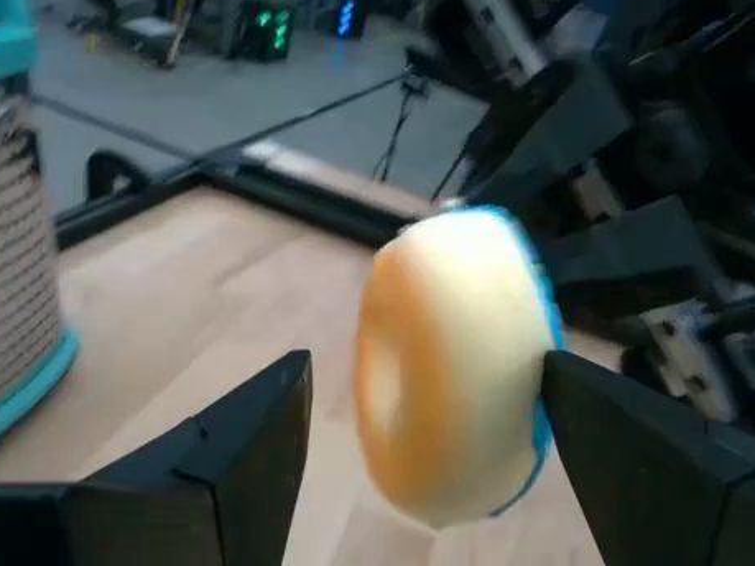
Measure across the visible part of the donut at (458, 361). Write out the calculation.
Actual size ~ 7.2 cm
Edges: (433, 526), (479, 205)
Size in pixels = sqrt((479 - 433)**2 + (526 - 205)**2) = 324 px
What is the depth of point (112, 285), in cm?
41.0
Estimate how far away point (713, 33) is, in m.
0.145
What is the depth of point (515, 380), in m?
0.106
